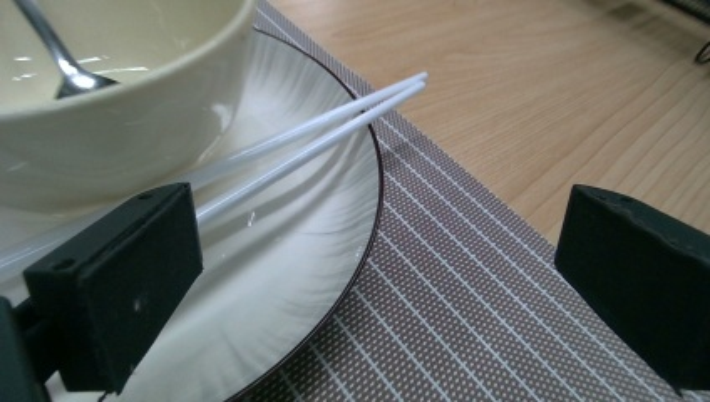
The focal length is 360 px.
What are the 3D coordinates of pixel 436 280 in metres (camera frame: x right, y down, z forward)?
(0.033, 0.032, 0.147)

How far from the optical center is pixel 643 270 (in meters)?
0.07

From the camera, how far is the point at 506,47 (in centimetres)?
27.5

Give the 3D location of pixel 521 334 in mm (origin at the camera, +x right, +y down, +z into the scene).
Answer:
(64, 51, 139)

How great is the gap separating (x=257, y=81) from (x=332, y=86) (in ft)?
0.14

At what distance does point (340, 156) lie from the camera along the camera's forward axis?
0.509 feet

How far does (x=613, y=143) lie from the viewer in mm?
223

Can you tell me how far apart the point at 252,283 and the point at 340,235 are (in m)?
0.04

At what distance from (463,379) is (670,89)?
0.969ft

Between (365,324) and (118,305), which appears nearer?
(118,305)

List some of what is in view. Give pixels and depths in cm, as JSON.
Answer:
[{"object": "white plate", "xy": [277, 277], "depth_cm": 12.8}, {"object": "metal spoon", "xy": [59, 62], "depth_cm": 13.2}]

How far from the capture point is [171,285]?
0.243ft

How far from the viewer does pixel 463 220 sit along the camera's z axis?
16.8cm

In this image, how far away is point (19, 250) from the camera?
12.1cm

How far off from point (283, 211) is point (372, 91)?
105 mm

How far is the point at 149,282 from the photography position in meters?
0.07

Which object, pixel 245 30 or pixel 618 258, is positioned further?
pixel 245 30

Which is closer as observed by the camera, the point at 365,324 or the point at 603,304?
the point at 603,304
